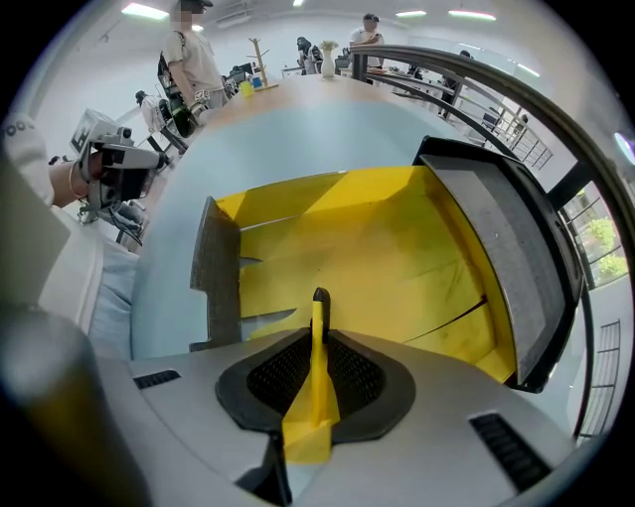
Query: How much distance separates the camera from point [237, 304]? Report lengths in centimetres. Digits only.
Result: 12.4
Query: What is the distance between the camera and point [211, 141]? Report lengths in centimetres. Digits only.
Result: 30.2
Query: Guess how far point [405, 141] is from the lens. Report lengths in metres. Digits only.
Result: 0.228
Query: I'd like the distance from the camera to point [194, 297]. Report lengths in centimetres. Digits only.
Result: 13.5
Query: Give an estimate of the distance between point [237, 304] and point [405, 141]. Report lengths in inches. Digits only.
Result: 14.9
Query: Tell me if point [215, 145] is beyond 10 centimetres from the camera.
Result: yes
